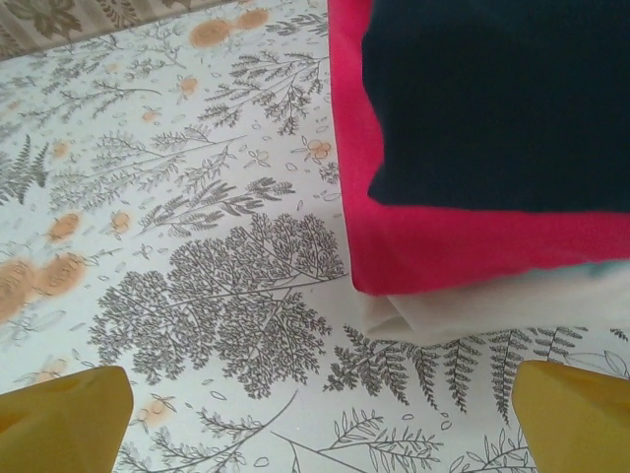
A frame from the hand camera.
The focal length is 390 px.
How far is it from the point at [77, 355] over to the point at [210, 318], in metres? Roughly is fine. Around 0.08 meters.
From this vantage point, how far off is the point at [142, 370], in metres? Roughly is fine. The depth is 0.21 meters.
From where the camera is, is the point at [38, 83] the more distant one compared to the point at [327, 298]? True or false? True
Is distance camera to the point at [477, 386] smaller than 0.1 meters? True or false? False
